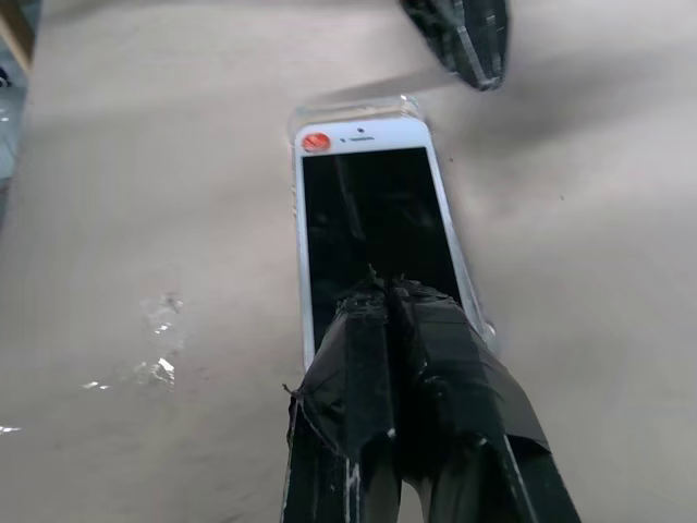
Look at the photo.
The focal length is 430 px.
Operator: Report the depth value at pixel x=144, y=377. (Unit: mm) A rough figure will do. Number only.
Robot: 145
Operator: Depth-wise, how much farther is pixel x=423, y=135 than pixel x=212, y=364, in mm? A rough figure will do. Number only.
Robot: 36
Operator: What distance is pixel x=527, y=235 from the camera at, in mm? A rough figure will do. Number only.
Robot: 164
